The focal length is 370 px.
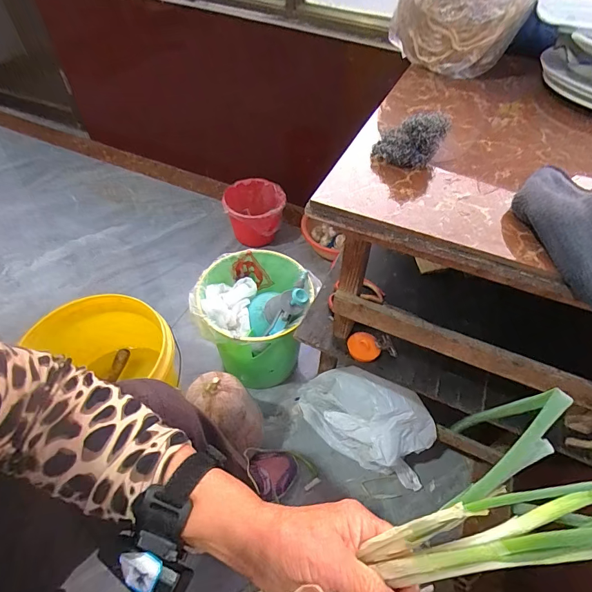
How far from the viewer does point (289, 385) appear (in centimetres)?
91.1

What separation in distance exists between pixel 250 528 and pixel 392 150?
0.418m

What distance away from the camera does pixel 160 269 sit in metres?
1.149

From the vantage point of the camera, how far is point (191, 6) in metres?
1.063

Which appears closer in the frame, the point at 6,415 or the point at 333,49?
the point at 6,415

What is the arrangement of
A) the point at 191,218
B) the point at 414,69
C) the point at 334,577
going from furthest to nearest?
the point at 191,218 → the point at 414,69 → the point at 334,577

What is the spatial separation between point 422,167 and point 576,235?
0.185 metres

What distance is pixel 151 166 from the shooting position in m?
1.460

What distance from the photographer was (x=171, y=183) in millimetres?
1444

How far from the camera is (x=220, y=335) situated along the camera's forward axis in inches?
28.00

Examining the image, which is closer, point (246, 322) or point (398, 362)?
point (398, 362)

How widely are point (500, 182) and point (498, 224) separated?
0.283 ft

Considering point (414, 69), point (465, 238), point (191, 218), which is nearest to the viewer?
point (465, 238)

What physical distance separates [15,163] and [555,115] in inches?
73.33

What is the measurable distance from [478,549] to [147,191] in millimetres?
1467

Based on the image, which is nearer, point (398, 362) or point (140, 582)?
point (140, 582)

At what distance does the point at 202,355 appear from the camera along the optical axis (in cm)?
93.1

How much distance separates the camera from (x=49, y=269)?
1.138 metres

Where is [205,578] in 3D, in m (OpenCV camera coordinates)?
(-0.161, 0.502, 0.661)

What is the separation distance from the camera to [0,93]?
172.0 centimetres

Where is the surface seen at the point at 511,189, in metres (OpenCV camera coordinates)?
(0.257, -0.126, 0.443)

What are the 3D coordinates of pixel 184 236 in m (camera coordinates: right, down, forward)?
(-0.362, -0.192, 1.213)

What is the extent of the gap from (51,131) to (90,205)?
679mm
